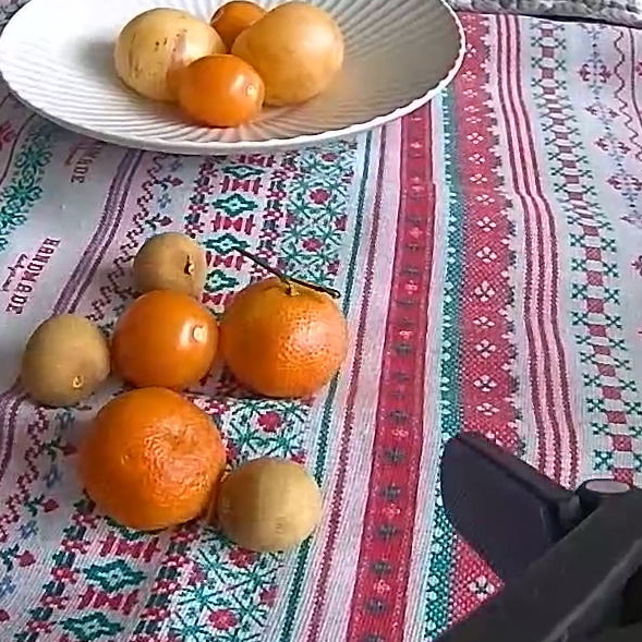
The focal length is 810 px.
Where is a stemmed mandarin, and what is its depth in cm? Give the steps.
Pixel: (282, 335)
Opposite edges: (219, 337), (348, 337)
Span in pixels = 348 − 219 = 129 px
Physical span ≈ 3.8 cm
Depth = focal length × physical span ÷ span in pixels = 810 × 3.8 ÷ 129 = 23.9 cm
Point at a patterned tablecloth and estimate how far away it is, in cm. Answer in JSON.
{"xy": [591, 213], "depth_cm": 29.0}
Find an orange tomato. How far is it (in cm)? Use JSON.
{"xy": [166, 340], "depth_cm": 23.3}
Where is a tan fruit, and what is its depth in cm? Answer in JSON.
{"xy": [269, 504], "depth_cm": 19.3}
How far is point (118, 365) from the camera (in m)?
0.241
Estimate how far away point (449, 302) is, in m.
0.271
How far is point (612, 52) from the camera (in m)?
0.366
